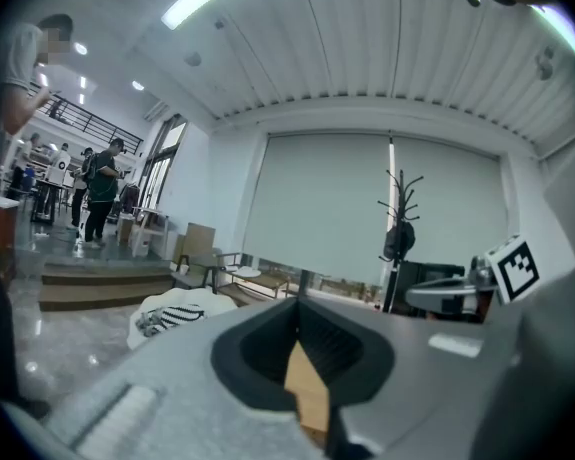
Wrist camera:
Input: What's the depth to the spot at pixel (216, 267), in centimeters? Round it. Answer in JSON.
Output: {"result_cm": 142}
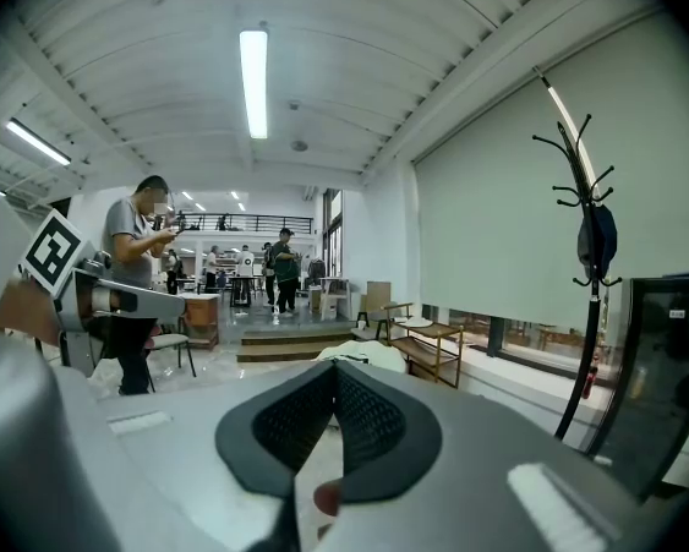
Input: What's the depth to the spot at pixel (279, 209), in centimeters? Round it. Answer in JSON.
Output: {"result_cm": 482}
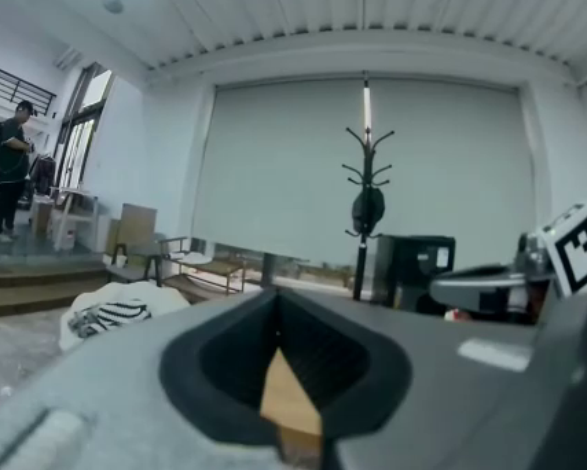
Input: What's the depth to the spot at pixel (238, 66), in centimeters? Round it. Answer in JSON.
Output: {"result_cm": 164}
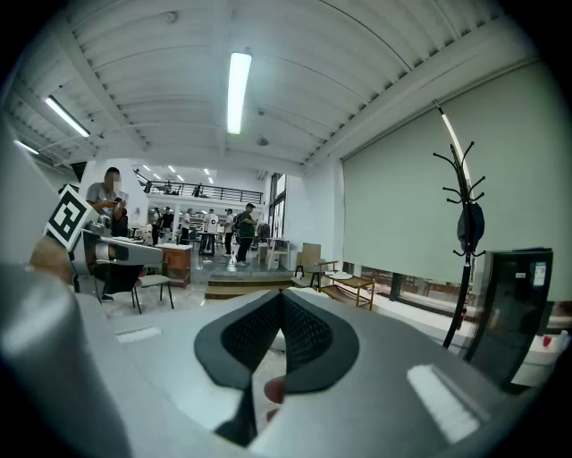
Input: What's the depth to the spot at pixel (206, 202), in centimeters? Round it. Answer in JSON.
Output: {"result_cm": 437}
